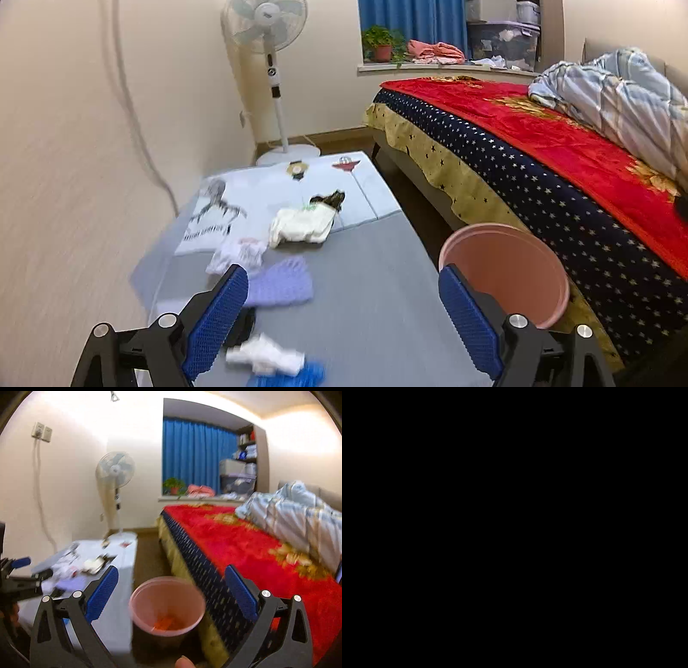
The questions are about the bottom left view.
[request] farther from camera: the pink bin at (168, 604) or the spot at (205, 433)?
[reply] spot at (205, 433)
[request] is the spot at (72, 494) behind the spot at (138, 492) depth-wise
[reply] nope
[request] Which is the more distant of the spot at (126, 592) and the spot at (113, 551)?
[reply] spot at (113, 551)
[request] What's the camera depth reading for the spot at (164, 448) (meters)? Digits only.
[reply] 2.12
